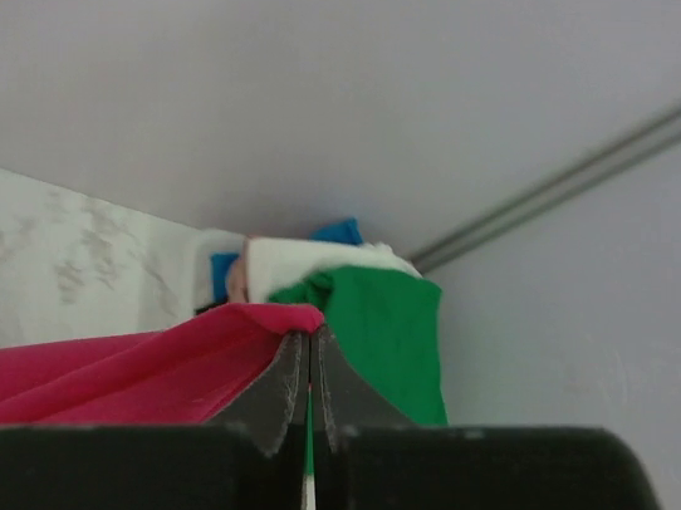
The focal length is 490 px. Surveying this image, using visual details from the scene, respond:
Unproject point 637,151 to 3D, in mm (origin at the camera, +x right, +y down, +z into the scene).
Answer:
(298, -104, 505)

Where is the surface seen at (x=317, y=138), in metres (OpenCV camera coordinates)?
(-0.024, -0.117, 0.498)

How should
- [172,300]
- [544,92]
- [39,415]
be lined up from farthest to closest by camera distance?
[172,300]
[544,92]
[39,415]

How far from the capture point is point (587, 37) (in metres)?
0.41

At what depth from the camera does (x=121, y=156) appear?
0.51m

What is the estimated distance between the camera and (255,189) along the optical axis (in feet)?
1.86

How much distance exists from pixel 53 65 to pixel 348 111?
0.850 feet

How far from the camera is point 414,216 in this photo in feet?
2.06

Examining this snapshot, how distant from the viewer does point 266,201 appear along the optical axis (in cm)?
58.8

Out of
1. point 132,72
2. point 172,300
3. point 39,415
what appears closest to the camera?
point 39,415

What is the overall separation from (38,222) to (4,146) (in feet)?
0.27

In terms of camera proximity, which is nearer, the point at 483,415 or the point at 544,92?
the point at 544,92

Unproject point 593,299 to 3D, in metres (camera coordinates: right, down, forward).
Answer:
(0.259, 0.046, 0.513)

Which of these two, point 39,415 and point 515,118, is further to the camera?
point 515,118

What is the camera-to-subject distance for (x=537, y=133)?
506 mm

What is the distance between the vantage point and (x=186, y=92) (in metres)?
0.44

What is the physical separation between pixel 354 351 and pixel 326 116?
24.0 cm

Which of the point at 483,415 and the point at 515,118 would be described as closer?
the point at 515,118

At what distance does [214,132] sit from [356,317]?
236 mm

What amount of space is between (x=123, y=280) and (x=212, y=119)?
0.22 m

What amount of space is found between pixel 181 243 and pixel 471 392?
0.40 meters

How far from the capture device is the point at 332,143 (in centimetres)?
50.4

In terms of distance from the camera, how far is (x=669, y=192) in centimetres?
48.4
